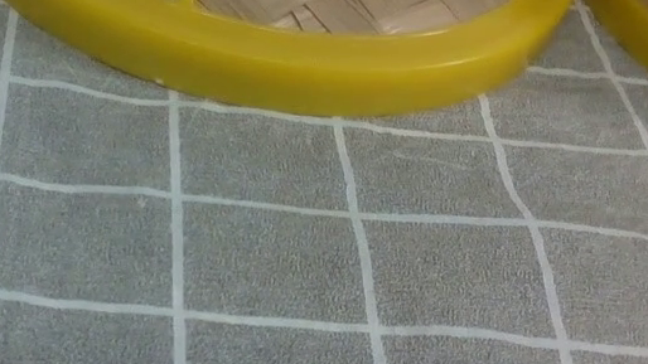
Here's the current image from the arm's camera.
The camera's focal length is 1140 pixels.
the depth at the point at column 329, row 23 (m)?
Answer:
Roughly 0.327 metres.
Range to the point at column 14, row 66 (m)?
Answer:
Roughly 0.308 metres.
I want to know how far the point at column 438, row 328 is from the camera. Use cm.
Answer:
Roughly 27.7 centimetres.
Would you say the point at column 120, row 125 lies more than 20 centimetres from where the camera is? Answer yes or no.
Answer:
Yes.
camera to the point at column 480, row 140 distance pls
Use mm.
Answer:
Roughly 337 millimetres.
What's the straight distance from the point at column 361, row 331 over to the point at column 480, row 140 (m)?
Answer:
Roughly 0.090 metres.
